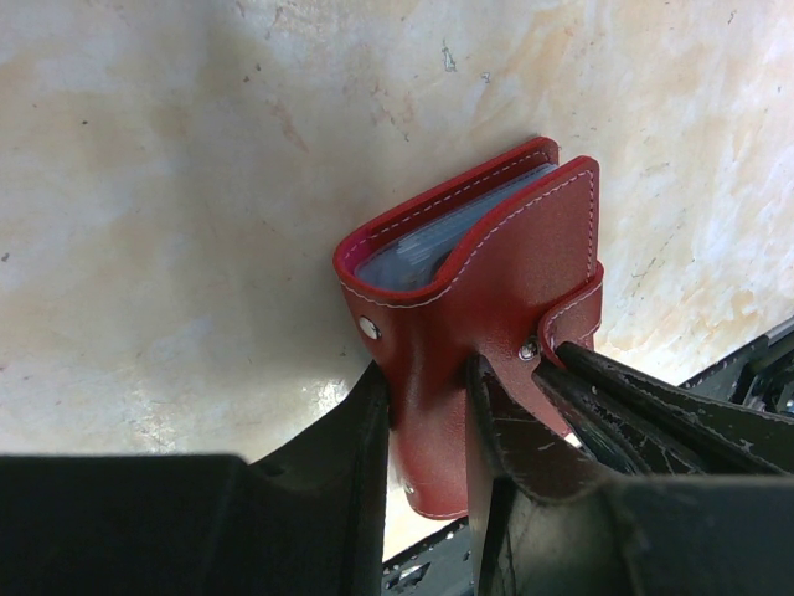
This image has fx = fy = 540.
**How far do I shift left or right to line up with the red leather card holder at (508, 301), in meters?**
For the red leather card holder at (508, 301): 0.020 meters to the right.

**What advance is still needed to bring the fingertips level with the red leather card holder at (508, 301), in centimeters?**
0.6 centimeters in the pointing direction.

